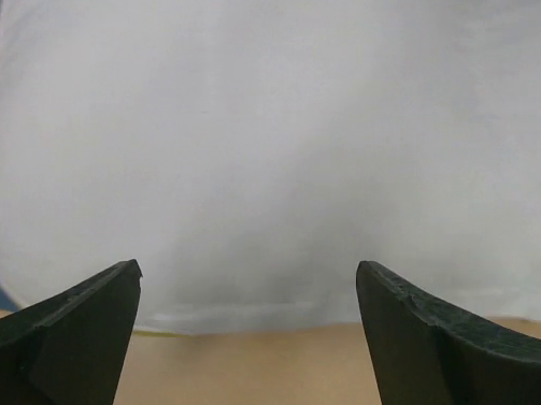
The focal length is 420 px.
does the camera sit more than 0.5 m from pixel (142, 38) No.
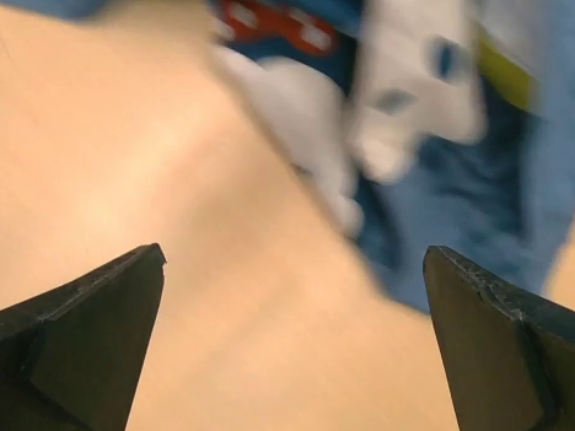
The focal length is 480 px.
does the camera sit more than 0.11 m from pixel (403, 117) Yes.
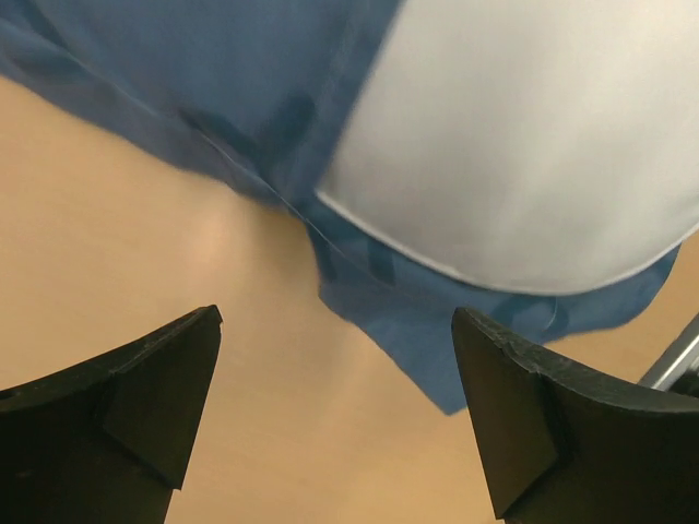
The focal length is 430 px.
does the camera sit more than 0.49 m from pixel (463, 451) No.
